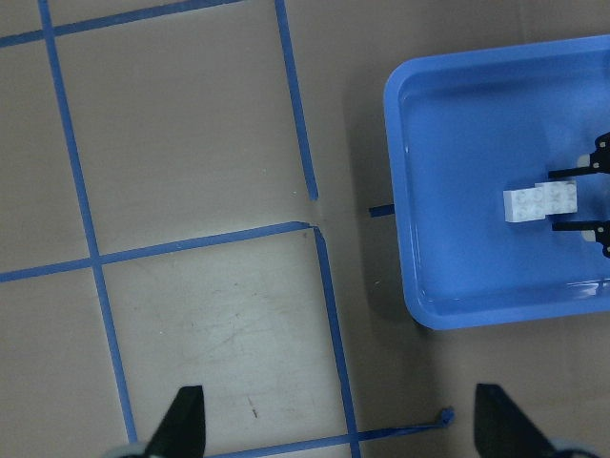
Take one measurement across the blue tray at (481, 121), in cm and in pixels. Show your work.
True span ~ 26.5 cm
Edges: (494, 50), (523, 319)
Apparent span = sqrt((523 - 494)**2 + (319 - 50)**2) = 271 px
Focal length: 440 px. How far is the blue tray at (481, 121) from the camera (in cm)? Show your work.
Distance from the camera = focal length * true span / apparent span = 440 * 26.5 / 271 = 43.0 cm
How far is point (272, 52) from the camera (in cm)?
45.7
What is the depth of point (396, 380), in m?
0.481
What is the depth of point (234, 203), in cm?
47.0
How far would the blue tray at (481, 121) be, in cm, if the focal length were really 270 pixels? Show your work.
Distance from the camera = focal length * true span / apparent span = 270 * 26.5 / 271 = 26.4 cm
